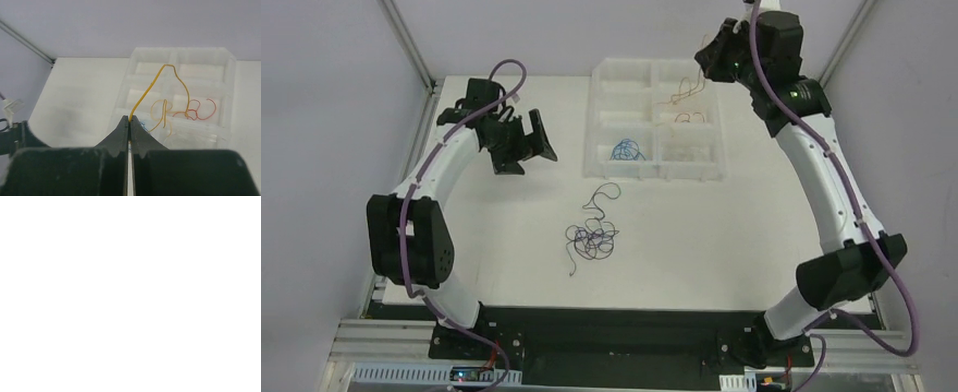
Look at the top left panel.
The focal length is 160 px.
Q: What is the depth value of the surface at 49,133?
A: approx. 66.6 cm
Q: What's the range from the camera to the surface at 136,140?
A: approx. 8.9 cm
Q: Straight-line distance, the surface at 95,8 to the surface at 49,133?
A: approx. 51.5 cm
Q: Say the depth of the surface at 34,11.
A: approx. 54.2 cm
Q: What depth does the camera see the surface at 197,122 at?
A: approx. 40.7 cm
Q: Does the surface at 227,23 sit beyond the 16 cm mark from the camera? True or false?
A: true
